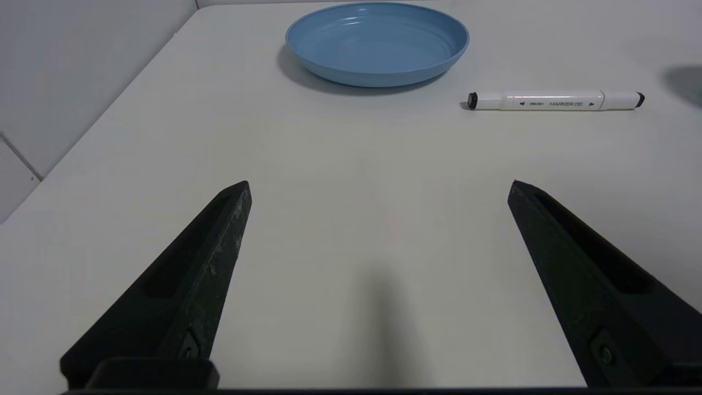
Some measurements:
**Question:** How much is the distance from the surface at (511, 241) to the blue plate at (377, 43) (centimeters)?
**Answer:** 30.5 centimetres

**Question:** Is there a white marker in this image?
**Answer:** yes

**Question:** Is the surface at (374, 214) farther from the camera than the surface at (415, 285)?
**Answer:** yes

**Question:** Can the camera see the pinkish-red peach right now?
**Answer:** no

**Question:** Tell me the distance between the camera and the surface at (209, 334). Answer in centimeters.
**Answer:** 8.4 centimetres

